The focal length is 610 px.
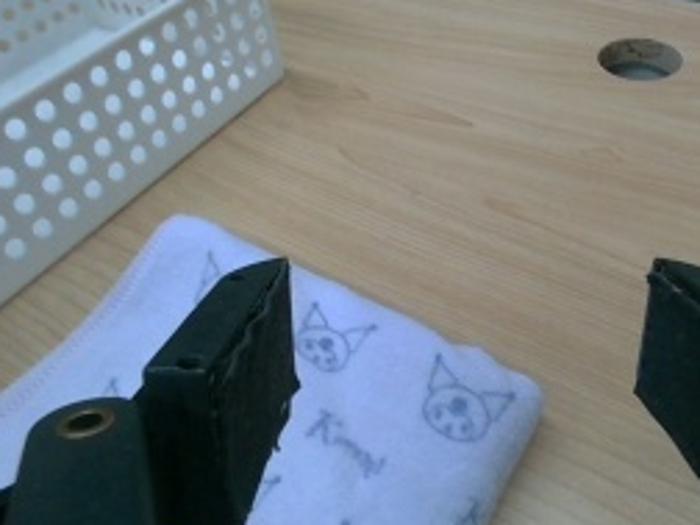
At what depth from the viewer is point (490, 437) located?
0.181 metres

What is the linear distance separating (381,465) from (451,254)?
0.383 feet

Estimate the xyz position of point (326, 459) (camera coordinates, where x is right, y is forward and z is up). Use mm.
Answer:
(-7, 185, -60)

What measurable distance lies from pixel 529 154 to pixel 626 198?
2.24 inches

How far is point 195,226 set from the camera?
0.257 meters

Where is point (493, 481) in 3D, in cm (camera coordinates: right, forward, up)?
(4.3, 17.6, -6.6)

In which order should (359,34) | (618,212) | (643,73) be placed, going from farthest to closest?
(359,34) → (643,73) → (618,212)

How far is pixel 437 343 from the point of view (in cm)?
20.2

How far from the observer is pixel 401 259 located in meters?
0.275

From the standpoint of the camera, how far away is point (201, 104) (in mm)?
346

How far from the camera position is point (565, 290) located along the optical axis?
0.808ft

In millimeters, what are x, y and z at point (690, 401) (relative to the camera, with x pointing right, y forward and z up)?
(48, 79, -19)

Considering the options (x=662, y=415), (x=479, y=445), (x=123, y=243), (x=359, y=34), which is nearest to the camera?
(x=662, y=415)

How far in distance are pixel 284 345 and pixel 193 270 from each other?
0.163 m

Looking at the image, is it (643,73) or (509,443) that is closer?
(509,443)

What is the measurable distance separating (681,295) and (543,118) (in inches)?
10.54

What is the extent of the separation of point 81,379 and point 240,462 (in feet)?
0.573

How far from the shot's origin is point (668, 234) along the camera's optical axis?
0.842 feet

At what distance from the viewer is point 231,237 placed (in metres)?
0.253

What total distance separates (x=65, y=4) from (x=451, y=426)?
44.0 cm

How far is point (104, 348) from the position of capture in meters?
0.235

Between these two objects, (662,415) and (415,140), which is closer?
(662,415)

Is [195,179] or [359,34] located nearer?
[195,179]
